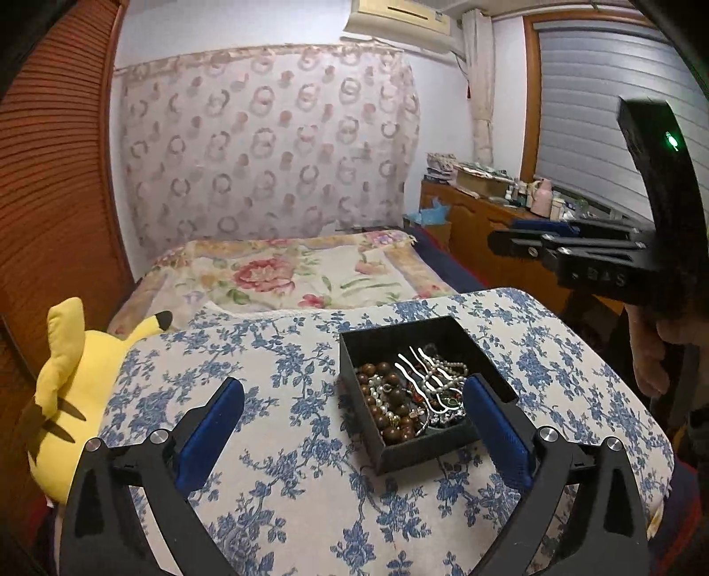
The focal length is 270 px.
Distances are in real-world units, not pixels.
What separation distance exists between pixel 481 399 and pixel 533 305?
44.0 cm

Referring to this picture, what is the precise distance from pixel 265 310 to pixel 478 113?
2138 millimetres

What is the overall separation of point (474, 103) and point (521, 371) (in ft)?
7.448

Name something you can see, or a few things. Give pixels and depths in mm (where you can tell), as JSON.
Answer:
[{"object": "floral bedspread", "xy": [288, 275], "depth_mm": 1073}, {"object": "yellow plush toy", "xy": [73, 380]}, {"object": "blue-flowered cloth", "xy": [275, 496], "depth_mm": 169}, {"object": "black box", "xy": [412, 452], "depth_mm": 177}]

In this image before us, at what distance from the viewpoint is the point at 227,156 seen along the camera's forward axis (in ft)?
5.178

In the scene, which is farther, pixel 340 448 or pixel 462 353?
pixel 462 353

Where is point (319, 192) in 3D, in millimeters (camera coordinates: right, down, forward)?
(-266, -831, 1954)

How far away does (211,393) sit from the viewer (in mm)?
251

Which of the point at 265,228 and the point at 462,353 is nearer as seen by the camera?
the point at 462,353

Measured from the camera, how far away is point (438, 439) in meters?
0.176

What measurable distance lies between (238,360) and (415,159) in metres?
2.250

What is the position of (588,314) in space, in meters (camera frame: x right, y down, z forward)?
(1.369, 0.075, 1.157)

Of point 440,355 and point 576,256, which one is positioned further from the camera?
point 440,355

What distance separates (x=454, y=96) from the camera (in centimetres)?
176.0

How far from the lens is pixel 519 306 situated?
42.1 cm

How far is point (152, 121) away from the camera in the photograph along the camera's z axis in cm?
120.1

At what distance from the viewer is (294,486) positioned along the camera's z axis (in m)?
0.180

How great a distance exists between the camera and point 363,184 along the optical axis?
2.005m
